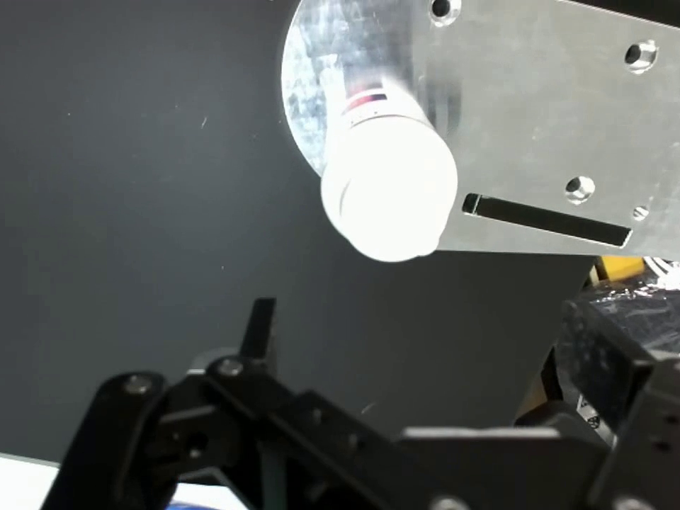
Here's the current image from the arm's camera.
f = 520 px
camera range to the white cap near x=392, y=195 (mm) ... 189
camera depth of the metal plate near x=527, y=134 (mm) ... 273
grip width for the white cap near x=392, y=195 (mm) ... 51
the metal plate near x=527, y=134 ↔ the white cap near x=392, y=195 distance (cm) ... 12.4
